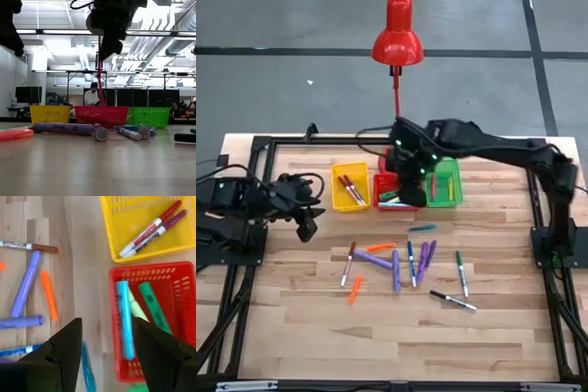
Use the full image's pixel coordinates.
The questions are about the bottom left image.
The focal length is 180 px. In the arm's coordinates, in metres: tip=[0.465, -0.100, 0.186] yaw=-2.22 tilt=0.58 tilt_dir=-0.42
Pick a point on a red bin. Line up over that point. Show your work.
Red bin: at (187, 283)
Going straight down, the gripper lands at: (114, 327)
Error right in the image: about 0.101 m
Error up in the image: about 0.060 m
Image right, in the arm's axes = (cos(yaw), sin(yaw)) = (cos(-2.22), sin(-2.22)) = (-0.605, -0.797)
Image up, in the arm's axes = (-sin(yaw), cos(yaw)) = (0.797, -0.605)
Move = error right * image right + error up * image up = 0.101 * (-0.605, -0.797) + 0.060 * (0.797, -0.605) = (-0.013, -0.117) m
Target = tip + move = (0.465, -0.100) + (-0.013, -0.117) = (0.452, -0.217) m
Length of the move = sqrt((-0.013)^2 + (-0.117)^2) = 0.118 m
Lined up before moving (within 0.02 m)? 0.118 >= 0.02, so no
